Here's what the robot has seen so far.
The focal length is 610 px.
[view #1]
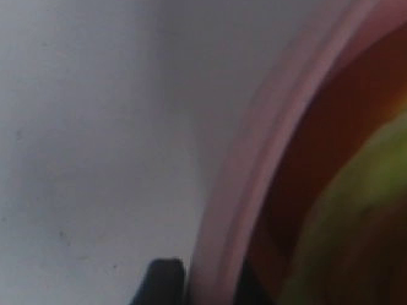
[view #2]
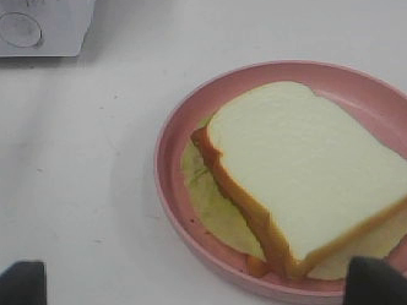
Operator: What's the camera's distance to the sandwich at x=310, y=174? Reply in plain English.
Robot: Roughly 39.6 cm from the viewpoint.
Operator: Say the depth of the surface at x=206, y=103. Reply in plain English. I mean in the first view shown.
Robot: Its depth is about 20.6 cm.
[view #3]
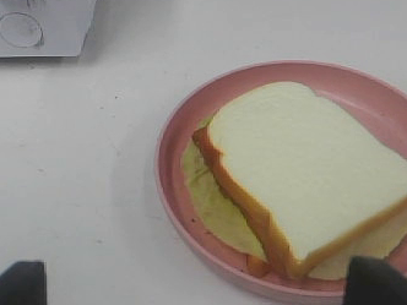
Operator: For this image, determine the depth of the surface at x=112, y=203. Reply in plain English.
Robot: The camera is 44.5 cm from the surface at x=112, y=203.
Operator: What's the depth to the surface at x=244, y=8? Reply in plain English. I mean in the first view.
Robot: I'd say 20.7 cm.
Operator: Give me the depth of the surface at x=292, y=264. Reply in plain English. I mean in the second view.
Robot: Depth: 36.0 cm.
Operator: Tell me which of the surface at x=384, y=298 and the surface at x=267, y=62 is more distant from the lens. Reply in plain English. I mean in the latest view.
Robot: The surface at x=267, y=62, it's more distant.
